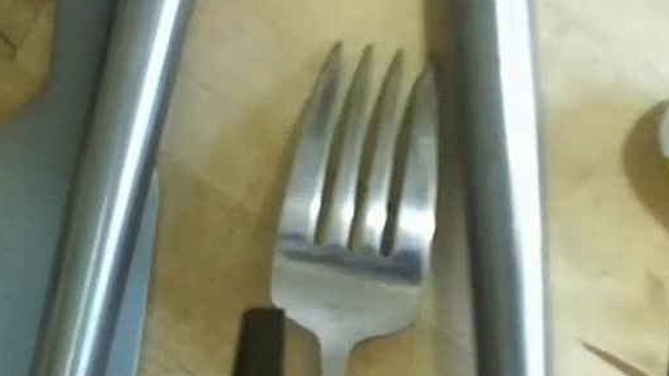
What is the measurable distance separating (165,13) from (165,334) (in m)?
0.091

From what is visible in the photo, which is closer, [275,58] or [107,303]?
[107,303]

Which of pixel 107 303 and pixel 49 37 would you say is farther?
pixel 49 37

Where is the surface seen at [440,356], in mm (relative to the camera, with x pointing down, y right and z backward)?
(48, 30, -269)

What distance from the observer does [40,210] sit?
261 millimetres

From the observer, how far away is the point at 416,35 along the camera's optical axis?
267 millimetres

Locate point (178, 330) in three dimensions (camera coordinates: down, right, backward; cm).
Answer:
(4.2, -4.6, -27.1)

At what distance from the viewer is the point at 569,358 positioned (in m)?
0.269

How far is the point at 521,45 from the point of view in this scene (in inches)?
9.87

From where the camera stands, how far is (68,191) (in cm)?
25.9

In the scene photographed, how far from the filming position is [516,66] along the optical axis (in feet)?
0.817

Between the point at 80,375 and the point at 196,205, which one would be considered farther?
the point at 196,205

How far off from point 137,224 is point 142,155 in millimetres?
19

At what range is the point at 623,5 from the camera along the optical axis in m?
0.265

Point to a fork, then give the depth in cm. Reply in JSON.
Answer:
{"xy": [358, 269], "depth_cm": 24.9}

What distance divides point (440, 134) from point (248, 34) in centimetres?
6.1

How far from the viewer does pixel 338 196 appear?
247mm

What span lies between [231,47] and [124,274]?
71 mm
